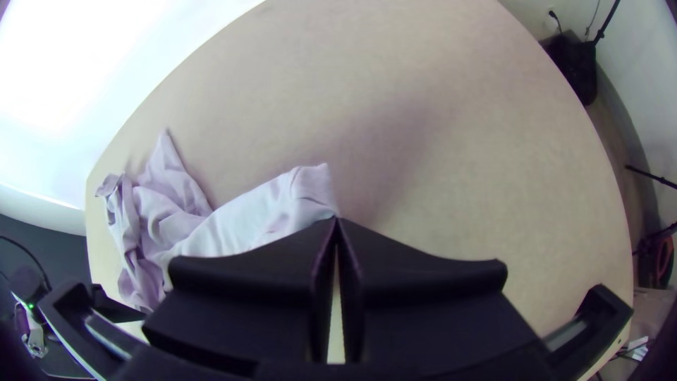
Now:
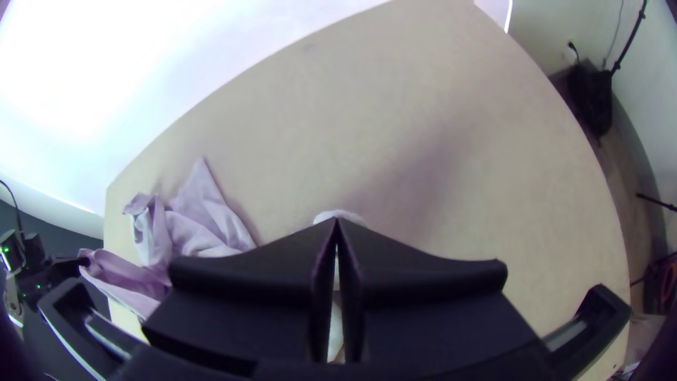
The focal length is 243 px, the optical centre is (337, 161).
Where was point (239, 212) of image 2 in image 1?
[196, 176]
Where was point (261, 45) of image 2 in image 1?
[223, 15]
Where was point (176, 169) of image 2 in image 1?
[144, 145]
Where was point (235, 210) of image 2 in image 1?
[193, 175]
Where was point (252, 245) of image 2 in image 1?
[207, 207]
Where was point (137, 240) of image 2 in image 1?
[111, 223]
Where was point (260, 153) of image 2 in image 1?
[217, 115]
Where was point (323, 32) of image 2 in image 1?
out of view
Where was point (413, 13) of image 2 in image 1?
out of view
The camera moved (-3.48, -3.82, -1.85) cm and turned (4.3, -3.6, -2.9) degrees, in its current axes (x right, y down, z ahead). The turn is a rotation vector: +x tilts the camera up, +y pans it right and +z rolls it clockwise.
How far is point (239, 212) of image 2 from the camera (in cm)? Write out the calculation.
Same point in image 1: (196, 176)
Lens distortion: too large to triangulate
Depth ≈ 32.3 cm
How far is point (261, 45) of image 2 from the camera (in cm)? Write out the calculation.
Same point in image 1: (223, 15)
Lens distortion: too large to triangulate
Depth ≈ 42.9 cm
